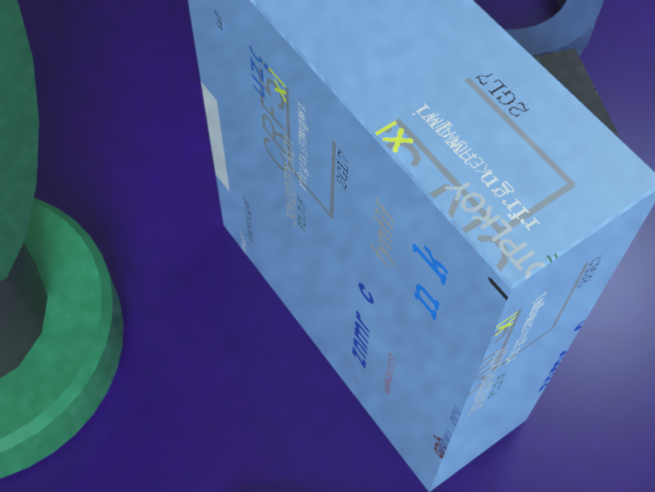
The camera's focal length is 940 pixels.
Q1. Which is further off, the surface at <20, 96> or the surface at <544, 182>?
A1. The surface at <20, 96>

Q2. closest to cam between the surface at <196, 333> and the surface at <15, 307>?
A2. The surface at <15, 307>

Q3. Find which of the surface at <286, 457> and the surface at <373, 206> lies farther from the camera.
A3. The surface at <286, 457>

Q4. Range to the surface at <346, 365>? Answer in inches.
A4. Approx. 16.3 inches

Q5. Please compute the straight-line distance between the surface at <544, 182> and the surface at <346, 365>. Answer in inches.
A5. Approx. 7.1 inches

